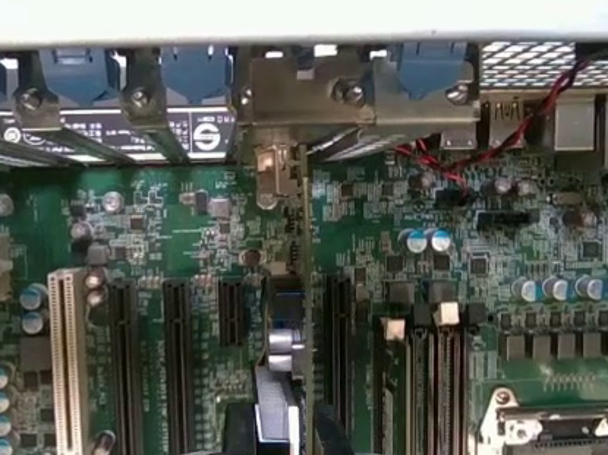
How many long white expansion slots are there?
one
For this image, determine the depth of the surface at <492, 231>.
About 0.235 meters from the camera.
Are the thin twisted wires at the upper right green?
No, they are red and black.
Check which of the surface at <59, 385> and the surface at <437, 429> is farther from the camera.
the surface at <437, 429>
Is the surface at <422, 171> more distant from the camera than 0.56 meters? (yes/no)
No
So how far away from us is the motherboard @ <475, 253> in this picture?
Estimated at 0.234 meters.
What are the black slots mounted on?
the green circuit board
